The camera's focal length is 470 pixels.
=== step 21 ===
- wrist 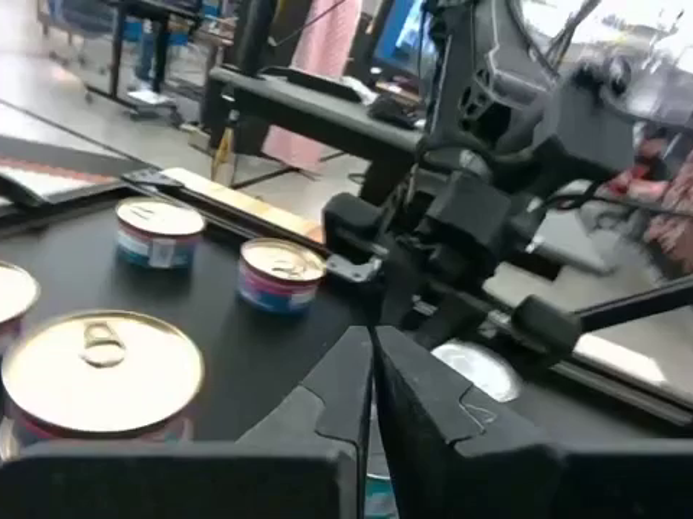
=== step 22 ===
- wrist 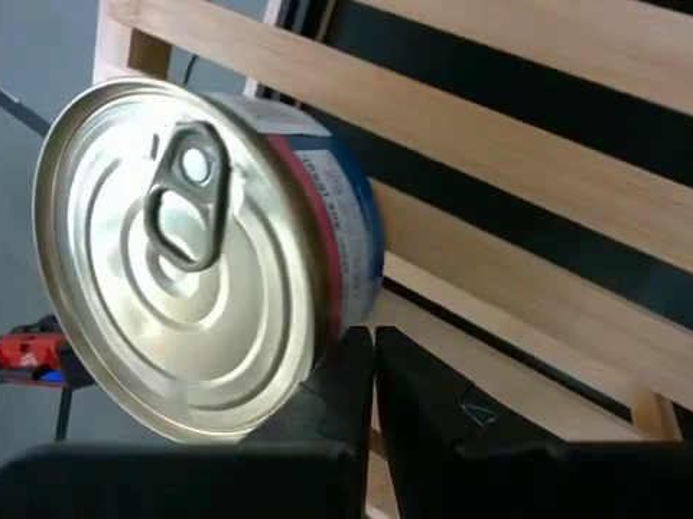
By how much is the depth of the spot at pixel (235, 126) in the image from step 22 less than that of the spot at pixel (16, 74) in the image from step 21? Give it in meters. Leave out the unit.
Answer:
3.93
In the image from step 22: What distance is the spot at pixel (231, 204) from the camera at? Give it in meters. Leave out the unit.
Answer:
0.09
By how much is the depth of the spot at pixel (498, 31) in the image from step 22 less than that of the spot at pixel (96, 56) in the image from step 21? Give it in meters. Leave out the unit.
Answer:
4.56
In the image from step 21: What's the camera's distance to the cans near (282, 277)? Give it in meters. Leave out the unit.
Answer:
0.44
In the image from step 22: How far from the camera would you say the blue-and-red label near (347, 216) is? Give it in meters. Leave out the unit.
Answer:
0.10
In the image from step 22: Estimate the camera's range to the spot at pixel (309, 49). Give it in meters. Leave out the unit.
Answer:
0.12
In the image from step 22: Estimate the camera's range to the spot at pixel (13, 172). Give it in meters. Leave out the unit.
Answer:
1.83
